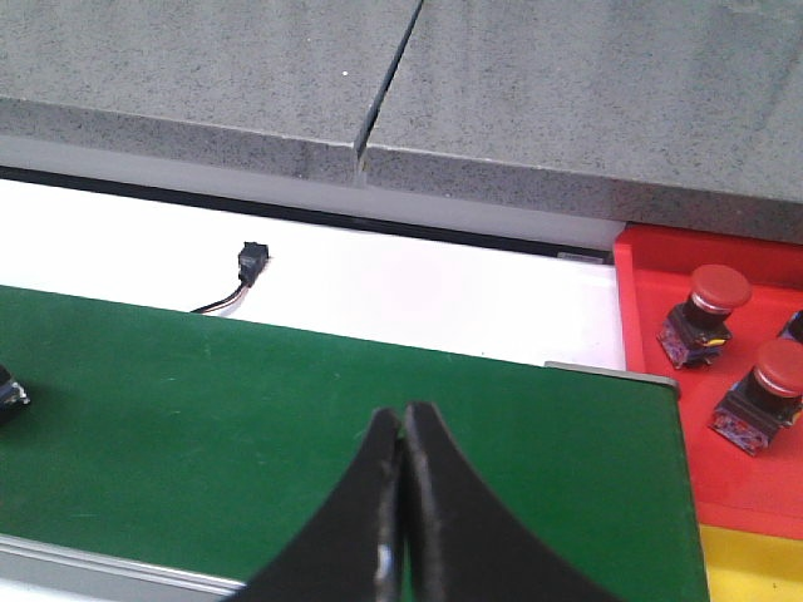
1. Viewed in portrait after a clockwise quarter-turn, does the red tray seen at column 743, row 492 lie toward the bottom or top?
bottom
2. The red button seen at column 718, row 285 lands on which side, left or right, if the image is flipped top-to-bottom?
right
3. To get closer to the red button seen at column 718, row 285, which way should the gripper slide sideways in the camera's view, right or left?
right
